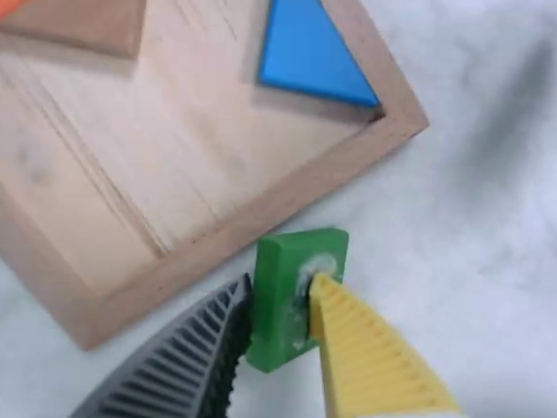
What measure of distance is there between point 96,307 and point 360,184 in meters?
0.088

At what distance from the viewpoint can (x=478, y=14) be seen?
131 mm

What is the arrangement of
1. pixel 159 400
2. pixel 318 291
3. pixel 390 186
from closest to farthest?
pixel 159 400 → pixel 318 291 → pixel 390 186

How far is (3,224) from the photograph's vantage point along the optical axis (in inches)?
5.04

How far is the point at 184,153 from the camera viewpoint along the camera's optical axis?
12.9 cm

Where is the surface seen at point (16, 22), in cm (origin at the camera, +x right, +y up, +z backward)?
(-6.6, 4.7, -11.0)

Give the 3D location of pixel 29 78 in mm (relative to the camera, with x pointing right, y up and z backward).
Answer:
(-69, 36, -121)

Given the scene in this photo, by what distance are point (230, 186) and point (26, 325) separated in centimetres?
7.8

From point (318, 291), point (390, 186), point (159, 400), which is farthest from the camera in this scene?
point (390, 186)

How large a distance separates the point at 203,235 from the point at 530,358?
0.390 feet

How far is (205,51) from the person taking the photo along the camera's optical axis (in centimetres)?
12.3

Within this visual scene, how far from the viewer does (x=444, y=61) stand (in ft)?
0.433

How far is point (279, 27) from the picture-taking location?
11.5 centimetres

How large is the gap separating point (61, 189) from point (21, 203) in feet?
0.038

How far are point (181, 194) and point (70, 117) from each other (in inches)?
1.47

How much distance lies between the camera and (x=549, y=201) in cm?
14.3

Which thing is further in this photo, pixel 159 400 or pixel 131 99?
pixel 131 99

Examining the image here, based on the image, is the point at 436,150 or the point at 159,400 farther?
the point at 436,150

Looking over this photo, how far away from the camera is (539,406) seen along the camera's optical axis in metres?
0.153

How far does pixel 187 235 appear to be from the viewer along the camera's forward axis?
0.437 feet

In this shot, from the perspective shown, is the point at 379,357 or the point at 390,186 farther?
the point at 390,186

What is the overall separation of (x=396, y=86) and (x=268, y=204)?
50 mm

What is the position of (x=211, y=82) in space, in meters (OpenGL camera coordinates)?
(-0.019, 0.036, -0.126)
